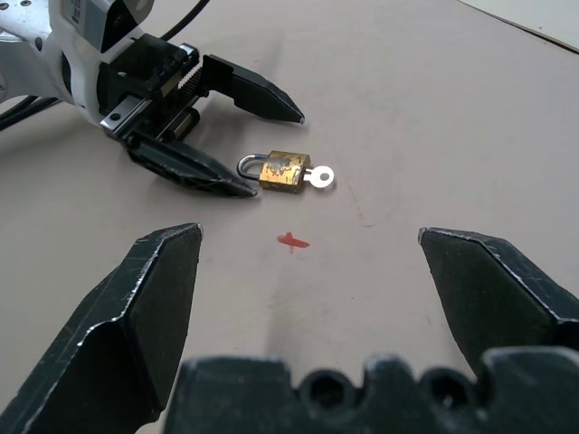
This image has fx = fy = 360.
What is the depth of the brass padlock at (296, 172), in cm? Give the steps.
True size ≈ 5.7 cm
Edges: (237, 166), (333, 177)
Apparent size = √((333 - 237)² + (177 - 166)²) = 97 px
Distance = focal length × true size / apparent size = 360 × 5.7 / 97 = 21.2 cm
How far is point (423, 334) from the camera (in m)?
0.138
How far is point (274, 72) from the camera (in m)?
0.268
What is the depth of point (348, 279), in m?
0.158
